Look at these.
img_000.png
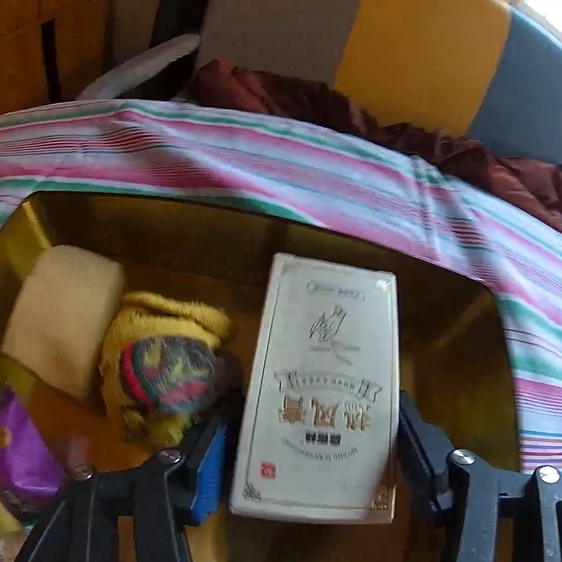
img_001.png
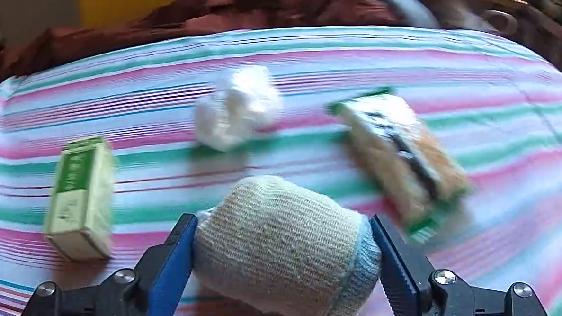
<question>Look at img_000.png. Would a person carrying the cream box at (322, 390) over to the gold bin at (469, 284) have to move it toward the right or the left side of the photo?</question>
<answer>right</answer>
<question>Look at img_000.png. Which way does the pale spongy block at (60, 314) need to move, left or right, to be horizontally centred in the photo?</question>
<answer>right</answer>
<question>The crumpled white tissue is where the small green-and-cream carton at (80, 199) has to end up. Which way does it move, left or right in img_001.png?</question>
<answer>right</answer>
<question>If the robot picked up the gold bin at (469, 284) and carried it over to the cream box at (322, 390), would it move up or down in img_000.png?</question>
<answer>down</answer>
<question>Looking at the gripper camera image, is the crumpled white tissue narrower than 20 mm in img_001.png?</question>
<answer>no</answer>
